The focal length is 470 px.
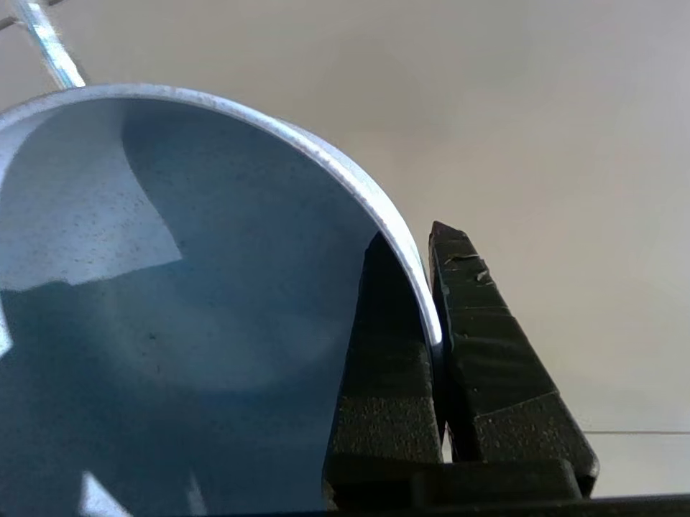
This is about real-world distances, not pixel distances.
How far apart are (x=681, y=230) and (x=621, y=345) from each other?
0.247ft

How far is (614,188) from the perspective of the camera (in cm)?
20.6

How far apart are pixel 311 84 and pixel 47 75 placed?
0.478 ft

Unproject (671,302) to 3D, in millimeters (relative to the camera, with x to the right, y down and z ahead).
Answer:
(170, 23, 228)

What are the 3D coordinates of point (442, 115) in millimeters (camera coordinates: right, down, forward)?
(45, -65, 211)

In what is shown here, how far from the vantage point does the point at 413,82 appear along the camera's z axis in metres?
0.21

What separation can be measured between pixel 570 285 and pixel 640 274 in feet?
0.11

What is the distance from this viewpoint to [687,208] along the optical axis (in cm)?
20.1

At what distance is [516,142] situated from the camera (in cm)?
20.8

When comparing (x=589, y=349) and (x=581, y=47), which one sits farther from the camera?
(x=589, y=349)

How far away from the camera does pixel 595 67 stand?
0.18 m

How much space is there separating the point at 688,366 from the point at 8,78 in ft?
1.32

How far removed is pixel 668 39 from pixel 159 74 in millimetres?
228

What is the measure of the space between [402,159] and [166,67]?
0.409ft

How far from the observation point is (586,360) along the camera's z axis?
26.2cm

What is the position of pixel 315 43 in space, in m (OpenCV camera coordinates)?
(-0.013, -0.096, 0.211)

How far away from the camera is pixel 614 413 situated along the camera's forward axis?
278 millimetres

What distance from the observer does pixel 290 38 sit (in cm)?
21.3

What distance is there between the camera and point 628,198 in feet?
0.68

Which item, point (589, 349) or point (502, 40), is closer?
point (502, 40)
